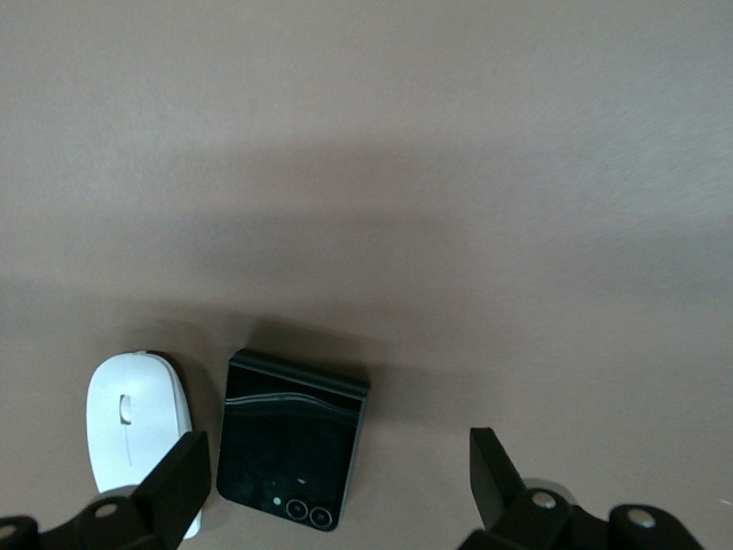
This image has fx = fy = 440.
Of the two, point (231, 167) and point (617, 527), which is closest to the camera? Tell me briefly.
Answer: Between point (617, 527) and point (231, 167), the nearer to the camera turns out to be point (617, 527).
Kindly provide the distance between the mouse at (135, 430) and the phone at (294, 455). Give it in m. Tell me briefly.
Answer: The mouse at (135, 430) and the phone at (294, 455) sit about 0.084 m from each other.
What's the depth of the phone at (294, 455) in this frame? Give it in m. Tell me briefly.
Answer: The depth of the phone at (294, 455) is 0.219 m.
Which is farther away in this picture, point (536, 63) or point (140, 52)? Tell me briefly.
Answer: Between point (536, 63) and point (140, 52), the more distant from the lens is point (140, 52).
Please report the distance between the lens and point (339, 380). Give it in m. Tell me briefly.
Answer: The distance between the lens and point (339, 380) is 0.212 m.
